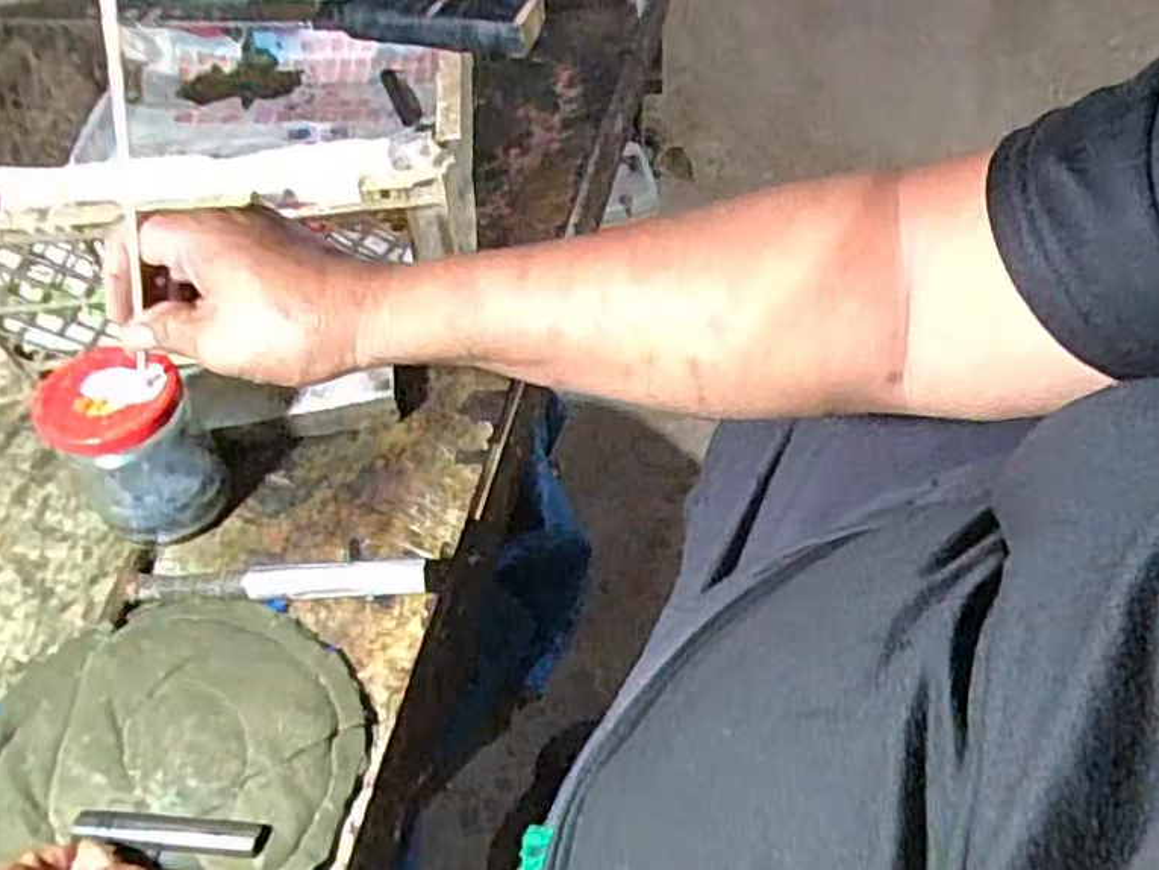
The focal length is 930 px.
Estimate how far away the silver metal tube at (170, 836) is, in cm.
39.5
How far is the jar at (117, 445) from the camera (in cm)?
48.4
